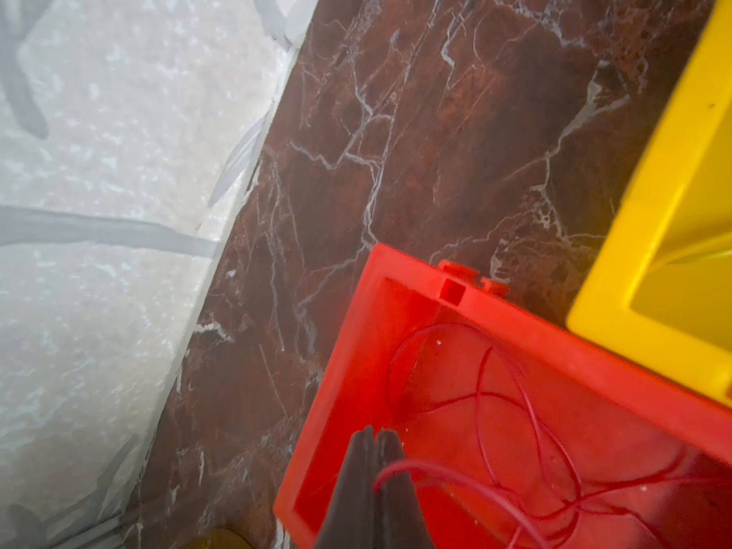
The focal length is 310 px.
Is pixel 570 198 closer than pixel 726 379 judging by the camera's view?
No

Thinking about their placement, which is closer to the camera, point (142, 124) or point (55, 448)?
point (142, 124)

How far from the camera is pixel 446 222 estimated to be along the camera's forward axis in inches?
7.10

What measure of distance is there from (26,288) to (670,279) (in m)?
0.402

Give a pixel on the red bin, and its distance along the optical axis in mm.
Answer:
(364, 361), 127 mm

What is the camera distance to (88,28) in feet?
0.655

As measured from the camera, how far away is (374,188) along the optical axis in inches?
8.23

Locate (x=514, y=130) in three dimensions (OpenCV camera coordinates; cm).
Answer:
(8.0, -7.2, 16.2)

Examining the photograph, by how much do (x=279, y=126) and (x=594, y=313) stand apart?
0.854 ft

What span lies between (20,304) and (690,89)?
15.30 inches

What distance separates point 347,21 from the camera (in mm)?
229

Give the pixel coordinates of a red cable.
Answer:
(422, 468)

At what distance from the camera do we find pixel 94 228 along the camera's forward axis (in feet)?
0.832

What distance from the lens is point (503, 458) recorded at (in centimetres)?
15.6

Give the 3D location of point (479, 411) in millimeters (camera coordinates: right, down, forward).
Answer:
(60, 68, 161)

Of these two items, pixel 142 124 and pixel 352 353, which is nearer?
pixel 352 353

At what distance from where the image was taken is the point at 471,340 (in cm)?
16.7

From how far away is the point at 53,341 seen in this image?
0.892ft

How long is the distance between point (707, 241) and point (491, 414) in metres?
0.115
